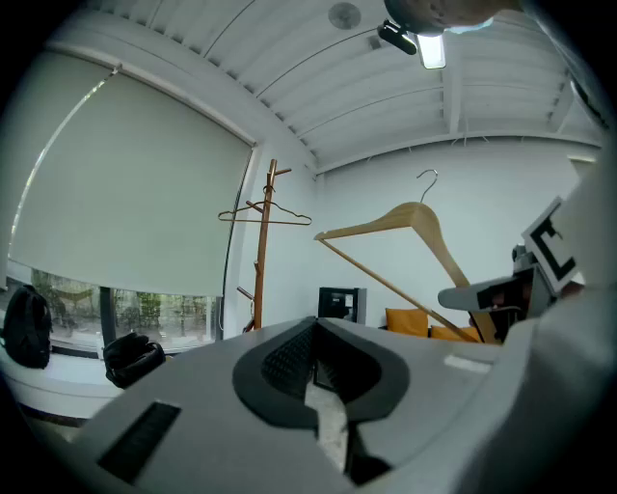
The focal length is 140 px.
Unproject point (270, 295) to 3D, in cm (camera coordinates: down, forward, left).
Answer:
(45.3, 127.1, 36.4)

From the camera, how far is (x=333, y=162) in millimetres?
1958

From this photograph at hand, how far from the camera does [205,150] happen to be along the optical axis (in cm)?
101.0

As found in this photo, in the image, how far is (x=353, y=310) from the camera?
1165 mm

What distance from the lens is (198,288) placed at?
0.944 m

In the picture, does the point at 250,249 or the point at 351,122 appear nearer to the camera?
the point at 250,249

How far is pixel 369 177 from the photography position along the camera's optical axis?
5.629 ft

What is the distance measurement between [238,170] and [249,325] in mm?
1440

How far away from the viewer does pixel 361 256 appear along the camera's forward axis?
1.598m

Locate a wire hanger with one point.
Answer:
[266, 214]

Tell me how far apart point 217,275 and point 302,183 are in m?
1.476

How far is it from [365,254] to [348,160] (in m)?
1.317

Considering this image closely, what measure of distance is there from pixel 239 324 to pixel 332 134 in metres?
2.339

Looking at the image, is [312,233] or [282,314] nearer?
[282,314]

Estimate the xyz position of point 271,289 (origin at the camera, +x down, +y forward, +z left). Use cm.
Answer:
(40.2, 128.6, 35.7)

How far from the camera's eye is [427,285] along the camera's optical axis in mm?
1159

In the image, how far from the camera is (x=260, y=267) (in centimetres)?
58.8

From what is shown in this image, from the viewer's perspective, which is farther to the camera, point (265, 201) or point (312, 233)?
point (312, 233)
